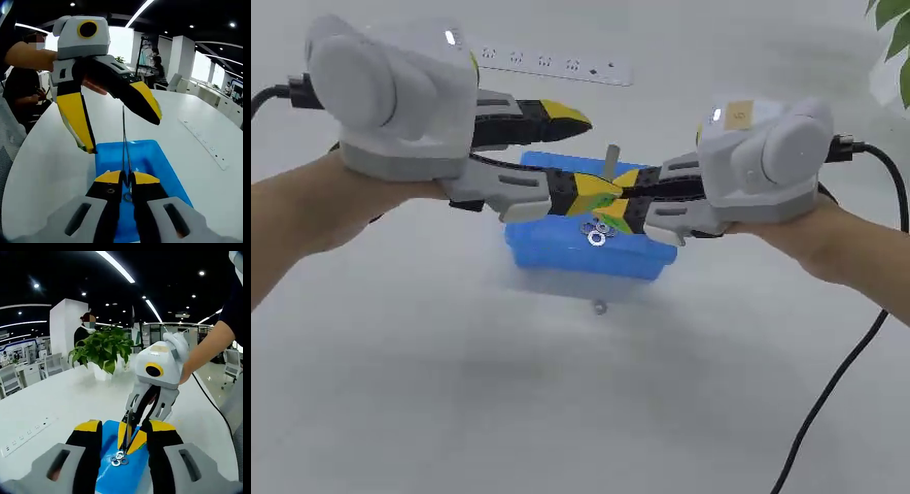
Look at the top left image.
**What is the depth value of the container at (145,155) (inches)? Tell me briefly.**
The z-distance from the camera to the container at (145,155) is 9in.

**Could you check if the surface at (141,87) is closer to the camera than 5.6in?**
Yep

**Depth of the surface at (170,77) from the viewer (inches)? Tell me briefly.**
Along the camera's viewing axis, the surface at (170,77) is 152in out.

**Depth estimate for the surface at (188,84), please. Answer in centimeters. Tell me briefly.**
The surface at (188,84) lies at roughly 290cm from the camera.

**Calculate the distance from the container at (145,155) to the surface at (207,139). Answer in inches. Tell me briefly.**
The distance of the container at (145,155) from the surface at (207,139) is about 11in.

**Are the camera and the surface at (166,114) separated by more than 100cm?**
Nope

